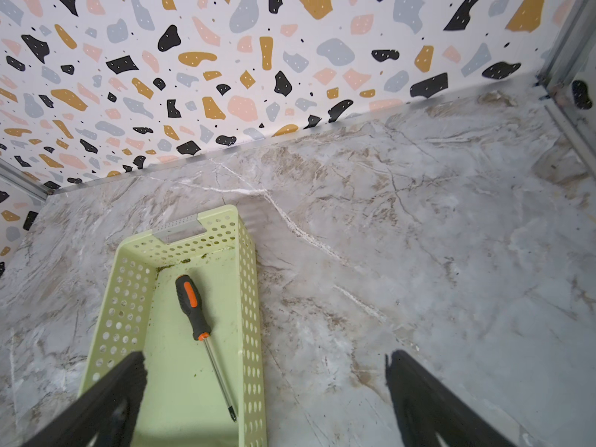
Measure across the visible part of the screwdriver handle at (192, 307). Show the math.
Real size: about 9.4 cm
Endpoints: (181, 275), (203, 339)
Size in pixels = sqrt((203 - 181)^2 + (339 - 275)^2) = 68 px
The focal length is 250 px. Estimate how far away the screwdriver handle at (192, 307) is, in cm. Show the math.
Distance = focal length * real size / size in pixels = 250 * 9.4 / 68 = 34.6 cm
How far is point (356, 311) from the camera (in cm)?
30.4
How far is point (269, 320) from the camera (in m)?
0.336
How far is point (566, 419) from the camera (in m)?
0.210
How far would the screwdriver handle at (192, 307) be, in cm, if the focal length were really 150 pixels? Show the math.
Distance = focal length * real size / size in pixels = 150 * 9.4 / 68 = 20.7 cm
